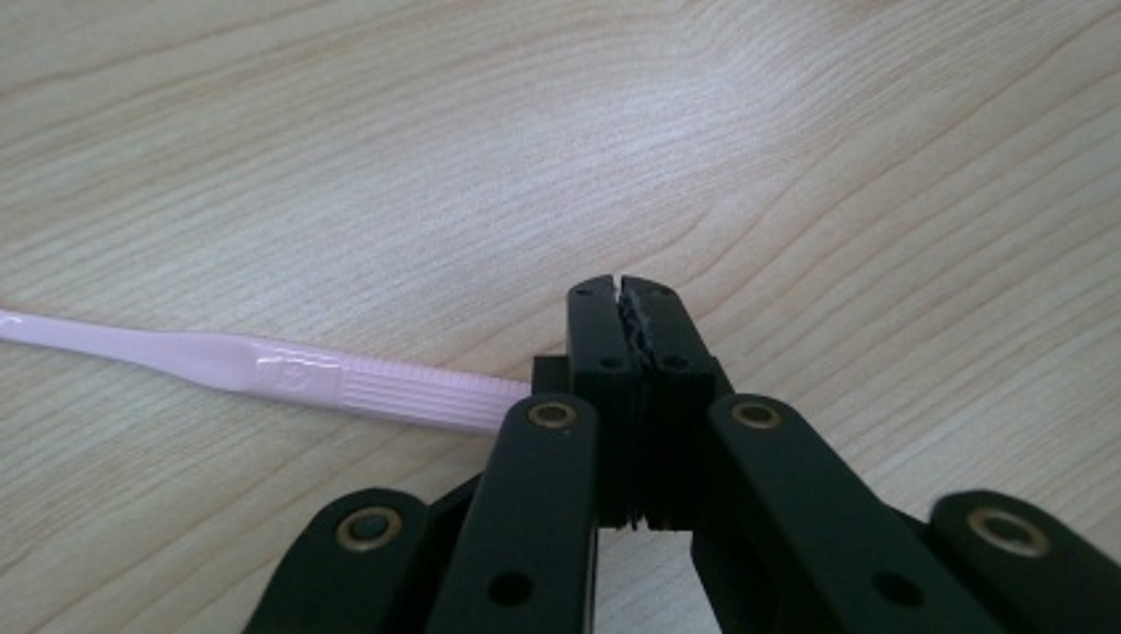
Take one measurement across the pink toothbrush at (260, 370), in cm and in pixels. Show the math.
Actual size ≈ 1.2 cm
Edge pixels: (257, 394), (266, 339)
Size in pixels = √((266 − 257)² + (394 − 339)²) = 56 px
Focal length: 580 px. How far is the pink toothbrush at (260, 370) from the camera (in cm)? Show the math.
Depth = focal length × actual size ÷ size in pixels = 580 × 1.2 ÷ 56 = 12.4 cm
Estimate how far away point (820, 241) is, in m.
0.143
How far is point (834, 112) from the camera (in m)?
0.146
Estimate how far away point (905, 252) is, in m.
0.146
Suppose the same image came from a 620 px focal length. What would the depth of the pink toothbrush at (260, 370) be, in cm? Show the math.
Depth = focal length × actual size ÷ size in pixels = 620 × 1.2 ÷ 56 = 13.3 cm
